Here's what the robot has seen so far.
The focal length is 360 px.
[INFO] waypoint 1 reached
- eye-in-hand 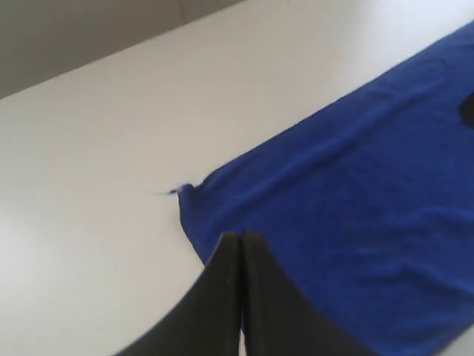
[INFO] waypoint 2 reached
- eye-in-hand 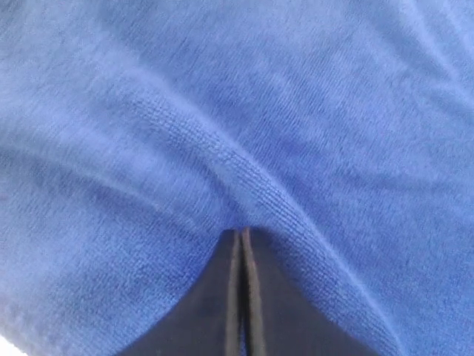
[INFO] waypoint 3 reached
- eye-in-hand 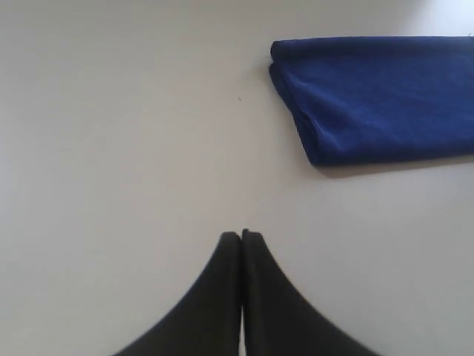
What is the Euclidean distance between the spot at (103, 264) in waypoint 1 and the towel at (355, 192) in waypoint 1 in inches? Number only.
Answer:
11
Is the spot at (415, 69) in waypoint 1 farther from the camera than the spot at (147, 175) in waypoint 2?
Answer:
Yes
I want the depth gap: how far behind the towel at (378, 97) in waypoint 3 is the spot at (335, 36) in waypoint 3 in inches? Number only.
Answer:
3
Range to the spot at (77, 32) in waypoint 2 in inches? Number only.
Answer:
4
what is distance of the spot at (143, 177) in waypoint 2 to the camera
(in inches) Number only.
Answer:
4
